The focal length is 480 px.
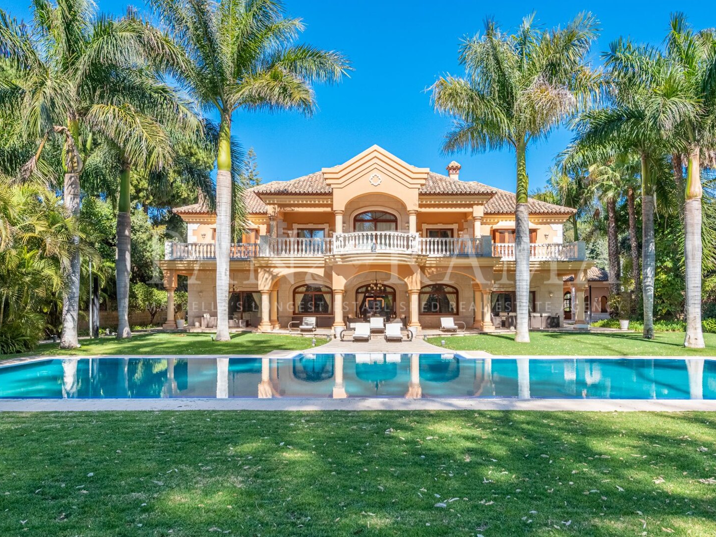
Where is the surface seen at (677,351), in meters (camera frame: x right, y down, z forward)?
(10.51, 2.73, 15.23)

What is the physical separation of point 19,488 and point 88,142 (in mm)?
18519

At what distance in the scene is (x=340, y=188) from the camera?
24.2 meters

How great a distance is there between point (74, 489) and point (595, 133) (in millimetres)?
18617

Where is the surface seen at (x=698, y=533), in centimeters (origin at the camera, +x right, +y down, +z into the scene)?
(259, 201, 352)

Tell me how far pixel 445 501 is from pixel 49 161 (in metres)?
22.0

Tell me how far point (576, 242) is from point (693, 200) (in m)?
9.31

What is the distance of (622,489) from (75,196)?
1887cm

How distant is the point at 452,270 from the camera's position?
2521 centimetres

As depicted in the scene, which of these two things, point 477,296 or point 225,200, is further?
point 477,296

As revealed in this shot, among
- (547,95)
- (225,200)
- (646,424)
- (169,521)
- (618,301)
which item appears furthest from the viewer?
(618,301)

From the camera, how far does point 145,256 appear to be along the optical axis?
3435cm

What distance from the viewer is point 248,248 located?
88.8 feet

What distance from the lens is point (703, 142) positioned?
15.8m

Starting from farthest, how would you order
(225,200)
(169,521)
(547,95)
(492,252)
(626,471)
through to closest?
(492,252)
(225,200)
(547,95)
(626,471)
(169,521)

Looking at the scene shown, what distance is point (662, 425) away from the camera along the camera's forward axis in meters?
6.66

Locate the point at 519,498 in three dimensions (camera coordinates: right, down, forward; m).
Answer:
(1.43, 2.03, 4.18)

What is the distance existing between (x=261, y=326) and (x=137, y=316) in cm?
1372

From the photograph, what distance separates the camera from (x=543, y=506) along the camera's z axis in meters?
4.00

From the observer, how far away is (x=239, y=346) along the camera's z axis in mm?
18005

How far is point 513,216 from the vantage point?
91.5 ft

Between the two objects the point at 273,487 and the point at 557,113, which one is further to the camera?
the point at 557,113

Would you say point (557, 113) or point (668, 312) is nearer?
point (557, 113)
